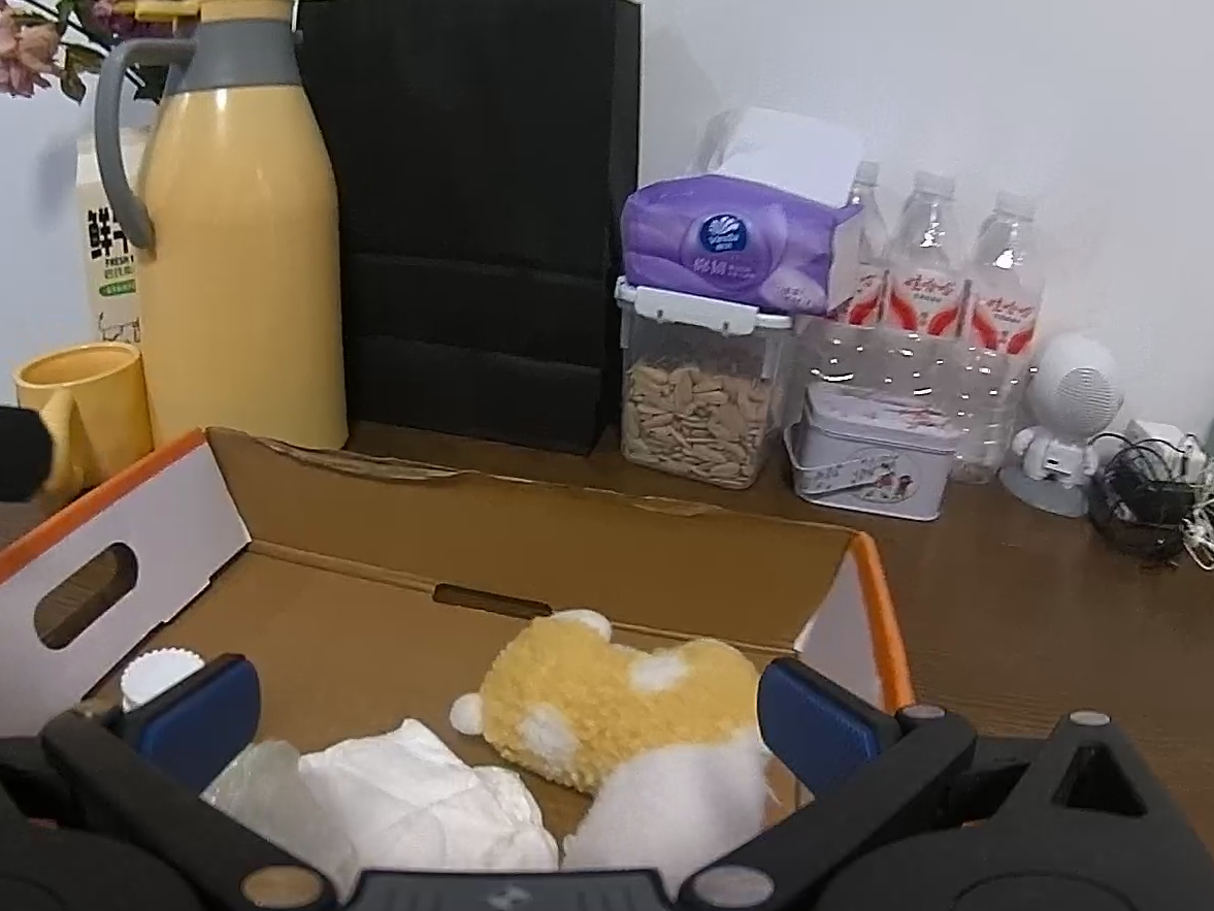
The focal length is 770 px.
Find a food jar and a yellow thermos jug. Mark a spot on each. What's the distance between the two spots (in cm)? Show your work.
Food jar: at (707, 366), depth ≈ 47.2 cm
Yellow thermos jug: at (231, 213), depth ≈ 40.4 cm
Difference in the image plane ≈ 29.7 cm
Depth difference = 47.2 - 40.4 = 6.8 cm
Total distance = √(difference in the image plane² + depth difference²) = √(29.7² + 6.8²) = 30.5 cm
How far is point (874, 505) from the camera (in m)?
0.470
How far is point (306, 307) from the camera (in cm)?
45.8
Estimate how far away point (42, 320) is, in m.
0.818
